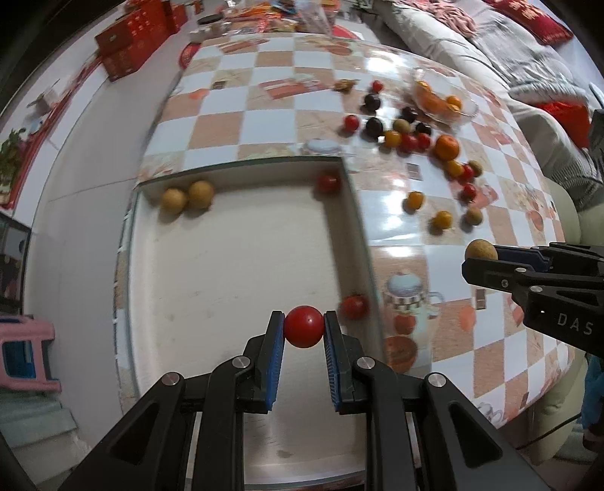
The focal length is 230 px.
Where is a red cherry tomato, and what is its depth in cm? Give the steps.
Location: (304, 326)
Endpoints: (304, 305), (304, 348)
Apparent size = 348 - 305 = 43 px
Physical size ≈ 2.1 cm
Depth = focal length × physical size / apparent size = 230 × 2.1 / 43 = 11.2 cm
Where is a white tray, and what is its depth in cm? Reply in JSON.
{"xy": [227, 264], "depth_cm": 20.4}
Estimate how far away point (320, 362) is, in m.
0.187
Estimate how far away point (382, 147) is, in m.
0.259
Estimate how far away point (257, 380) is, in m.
0.072
